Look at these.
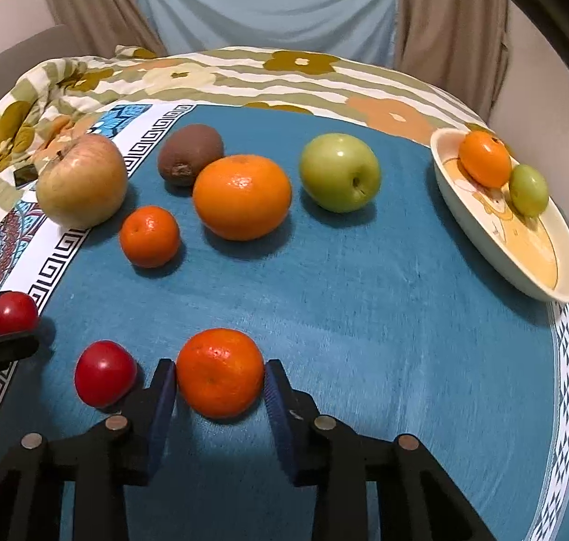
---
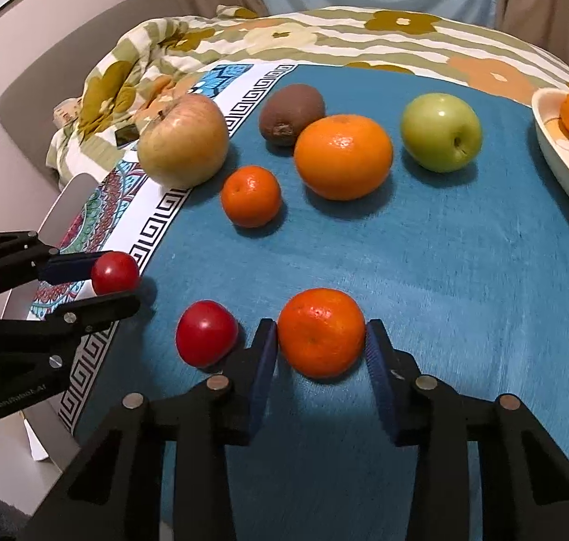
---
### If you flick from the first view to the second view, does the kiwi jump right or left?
right

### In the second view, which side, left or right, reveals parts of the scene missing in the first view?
left

